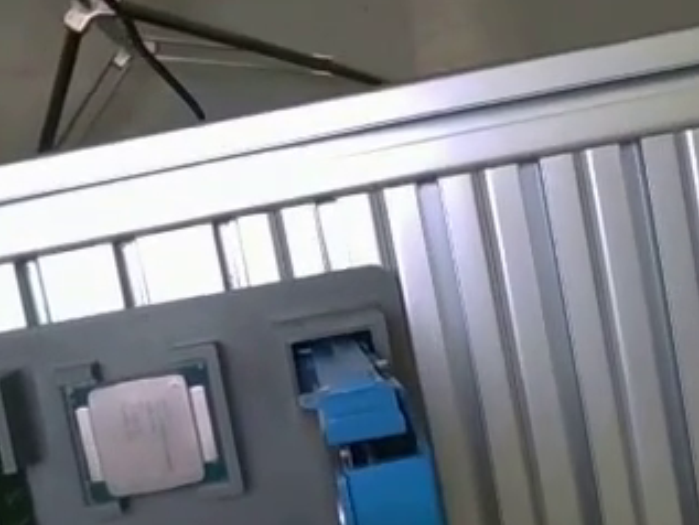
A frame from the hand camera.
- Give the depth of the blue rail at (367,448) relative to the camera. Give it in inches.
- 7.9 in
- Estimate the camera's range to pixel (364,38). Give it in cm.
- 114.4 cm
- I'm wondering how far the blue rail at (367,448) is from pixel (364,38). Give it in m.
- 1.000 m
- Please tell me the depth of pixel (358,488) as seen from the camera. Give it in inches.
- 7.3 in
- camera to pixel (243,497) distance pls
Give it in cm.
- 33.2 cm
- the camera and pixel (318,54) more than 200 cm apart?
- No
